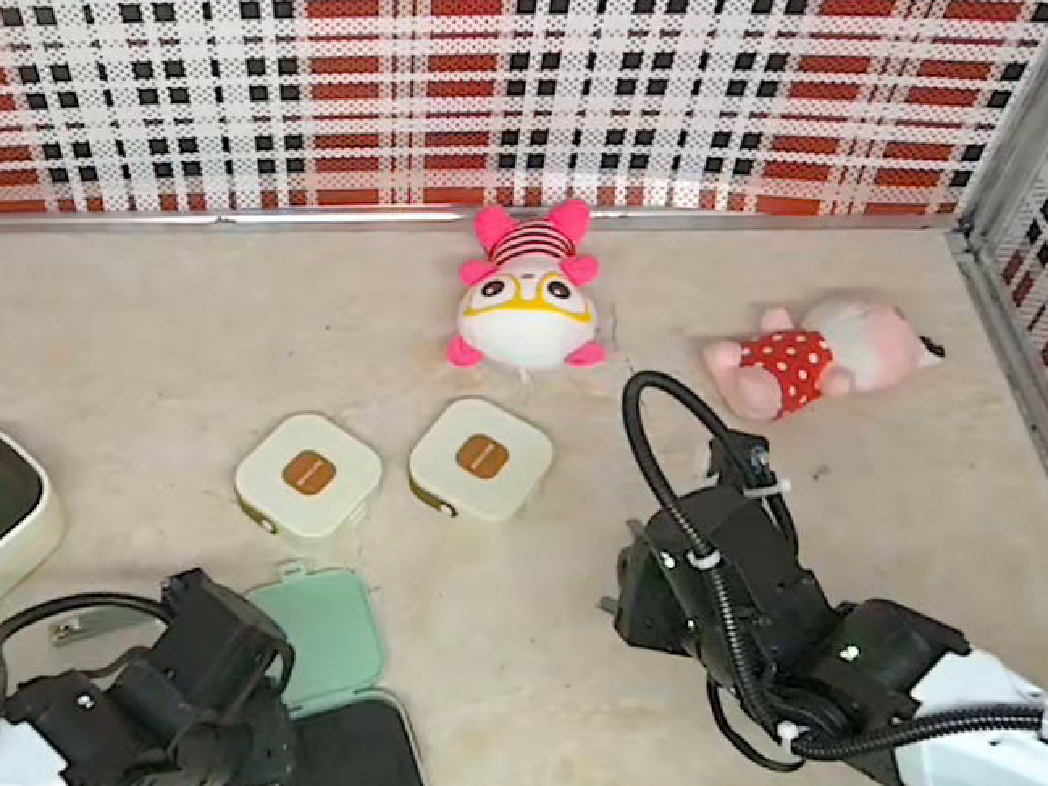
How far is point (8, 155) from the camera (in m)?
1.218
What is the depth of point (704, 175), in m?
1.266
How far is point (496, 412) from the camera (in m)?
1.055
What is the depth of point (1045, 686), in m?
0.550
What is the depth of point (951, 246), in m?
1.228
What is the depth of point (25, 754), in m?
0.576
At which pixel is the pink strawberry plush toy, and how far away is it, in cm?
(843, 346), 104.2 cm
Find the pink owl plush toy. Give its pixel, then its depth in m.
(527, 307), 1.073 m
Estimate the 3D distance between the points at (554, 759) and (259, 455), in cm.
34.7
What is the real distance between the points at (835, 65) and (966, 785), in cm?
78.1
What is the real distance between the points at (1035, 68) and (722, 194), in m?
0.310
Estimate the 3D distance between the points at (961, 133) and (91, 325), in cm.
89.2
